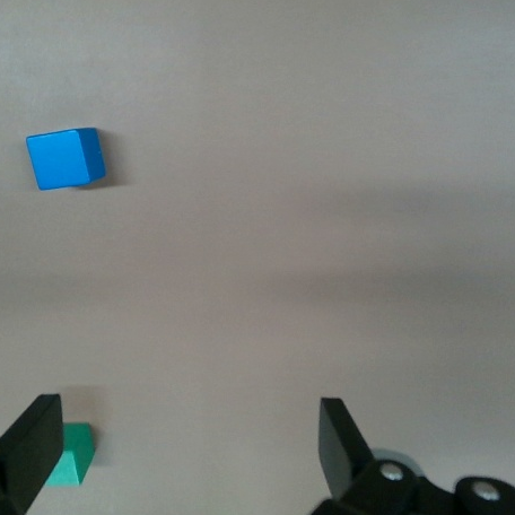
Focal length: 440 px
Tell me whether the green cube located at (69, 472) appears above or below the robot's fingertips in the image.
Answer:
Below.
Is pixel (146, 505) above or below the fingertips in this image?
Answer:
Below.
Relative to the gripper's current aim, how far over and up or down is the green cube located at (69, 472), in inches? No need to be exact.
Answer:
6 inches left and 9 inches down.
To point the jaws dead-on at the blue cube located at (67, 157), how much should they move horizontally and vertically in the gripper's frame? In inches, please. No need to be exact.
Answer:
5 inches left and 4 inches up.
